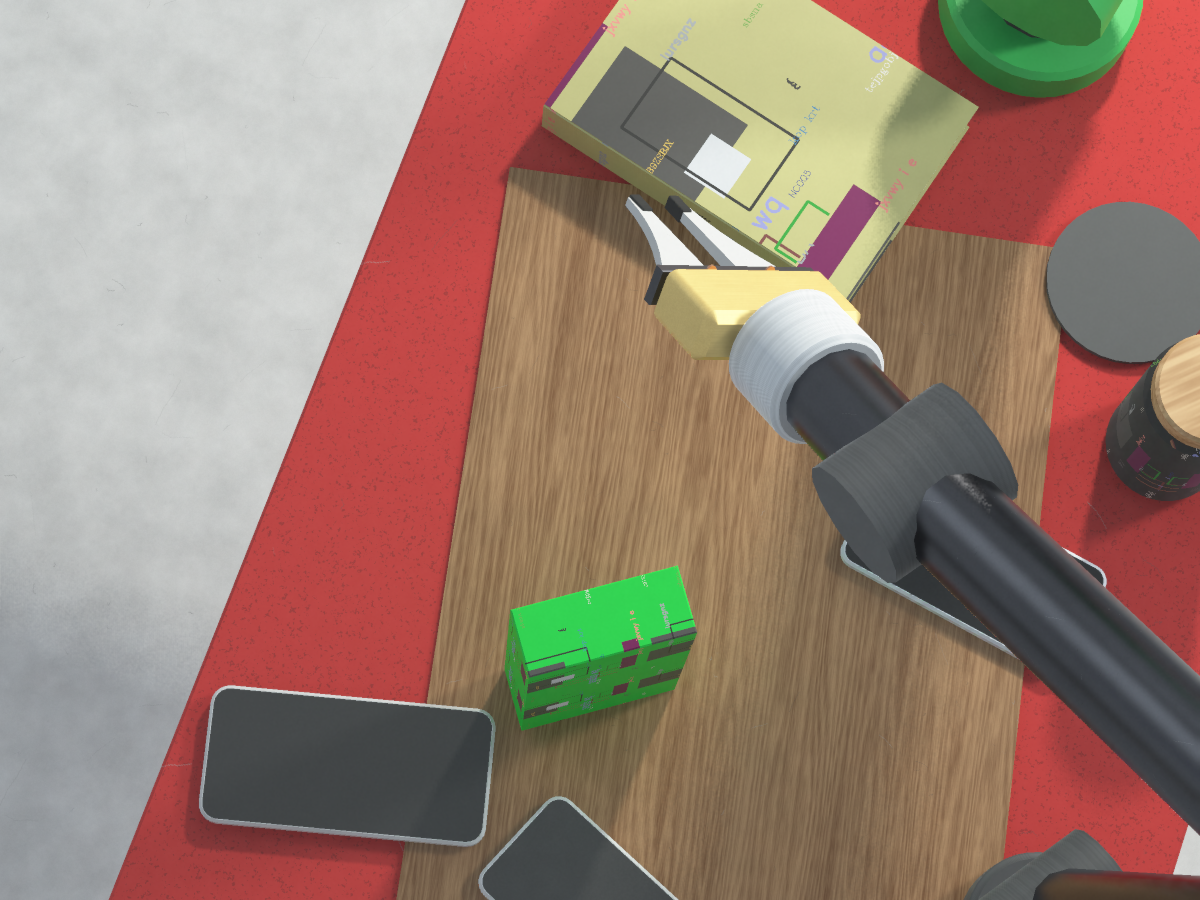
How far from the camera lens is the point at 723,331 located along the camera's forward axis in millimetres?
1439

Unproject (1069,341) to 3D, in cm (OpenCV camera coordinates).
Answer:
(27.4, -6.3, 186.3)

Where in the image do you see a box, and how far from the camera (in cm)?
(598, 647), 162.9 cm

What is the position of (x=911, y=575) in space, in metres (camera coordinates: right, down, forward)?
(0.177, 0.071, 1.814)

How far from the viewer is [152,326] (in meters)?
2.71

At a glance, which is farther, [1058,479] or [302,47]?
[302,47]

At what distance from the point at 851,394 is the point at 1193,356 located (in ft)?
1.29

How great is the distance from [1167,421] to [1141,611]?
0.15 metres

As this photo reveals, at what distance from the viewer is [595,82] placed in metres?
1.85

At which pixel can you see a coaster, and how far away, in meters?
(1125,281), 1.867 meters

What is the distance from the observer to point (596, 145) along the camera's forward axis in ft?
6.07

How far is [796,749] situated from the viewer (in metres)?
1.79

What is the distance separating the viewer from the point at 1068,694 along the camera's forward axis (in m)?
1.30

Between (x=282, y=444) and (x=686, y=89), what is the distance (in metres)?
0.92

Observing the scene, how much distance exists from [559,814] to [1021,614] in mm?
512

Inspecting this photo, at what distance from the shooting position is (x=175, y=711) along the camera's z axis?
2630 millimetres

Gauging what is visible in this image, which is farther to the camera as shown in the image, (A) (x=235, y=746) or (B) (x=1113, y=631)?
(A) (x=235, y=746)

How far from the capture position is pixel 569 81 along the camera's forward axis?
184.8 centimetres

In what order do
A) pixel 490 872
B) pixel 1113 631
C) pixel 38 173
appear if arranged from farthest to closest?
pixel 38 173 → pixel 490 872 → pixel 1113 631
